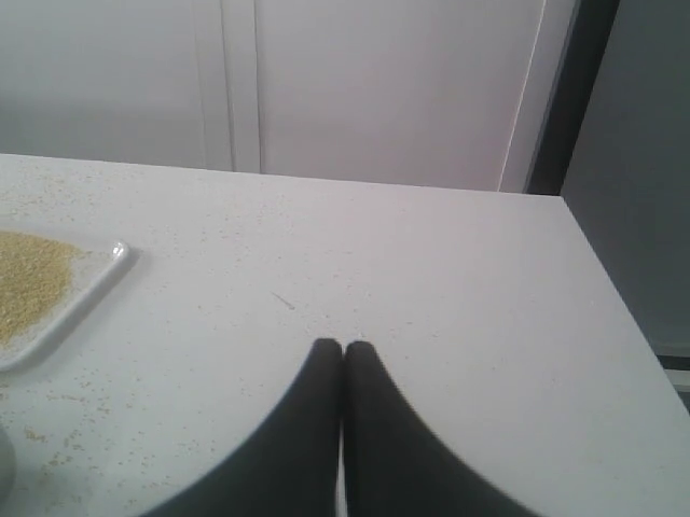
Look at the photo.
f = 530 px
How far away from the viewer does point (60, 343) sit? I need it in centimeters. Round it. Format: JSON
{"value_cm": 47}
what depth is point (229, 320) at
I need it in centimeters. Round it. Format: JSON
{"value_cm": 51}
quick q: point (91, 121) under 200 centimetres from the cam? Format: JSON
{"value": true}
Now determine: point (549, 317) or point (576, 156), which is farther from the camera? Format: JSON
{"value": "point (576, 156)"}
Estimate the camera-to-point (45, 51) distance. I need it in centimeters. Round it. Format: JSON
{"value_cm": 119}
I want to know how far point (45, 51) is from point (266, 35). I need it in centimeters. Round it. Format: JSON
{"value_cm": 49}
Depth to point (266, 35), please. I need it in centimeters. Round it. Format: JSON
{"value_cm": 116}
